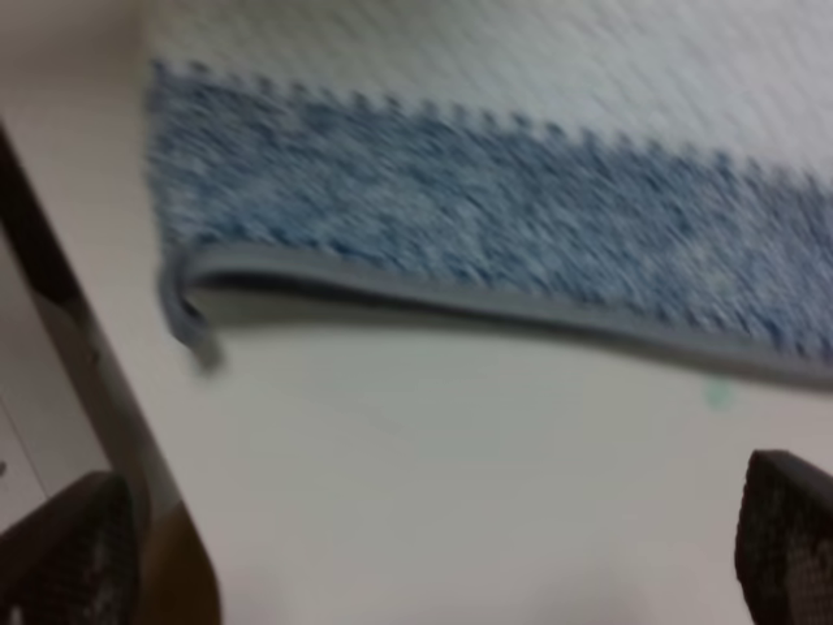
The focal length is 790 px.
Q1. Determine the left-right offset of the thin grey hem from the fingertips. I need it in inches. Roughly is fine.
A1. Roughly 2 inches to the left for the thin grey hem.

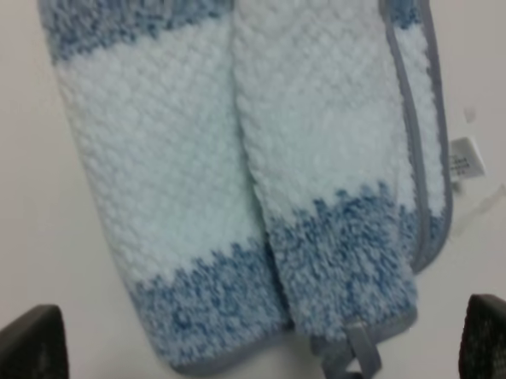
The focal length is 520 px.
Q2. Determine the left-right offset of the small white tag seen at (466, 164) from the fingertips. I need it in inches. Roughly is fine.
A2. Roughly 4 inches to the right for the small white tag seen at (466, 164).

